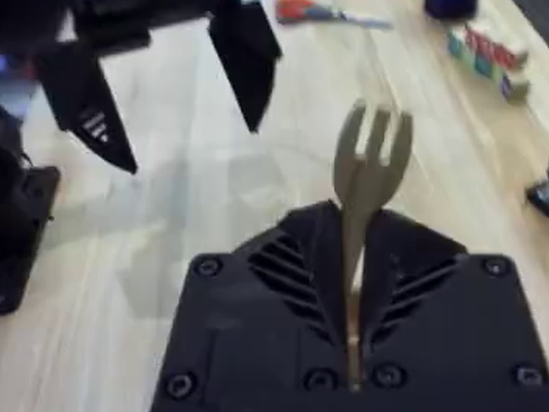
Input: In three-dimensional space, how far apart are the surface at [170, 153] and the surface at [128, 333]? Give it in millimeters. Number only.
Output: 255
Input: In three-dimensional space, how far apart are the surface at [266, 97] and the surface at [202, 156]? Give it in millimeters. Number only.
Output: 266
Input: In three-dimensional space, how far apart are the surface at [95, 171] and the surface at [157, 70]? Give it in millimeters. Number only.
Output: 223
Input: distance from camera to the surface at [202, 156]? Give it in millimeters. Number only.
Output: 717
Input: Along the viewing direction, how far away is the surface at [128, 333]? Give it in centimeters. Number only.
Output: 54.9
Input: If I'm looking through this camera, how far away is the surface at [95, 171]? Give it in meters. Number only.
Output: 0.712
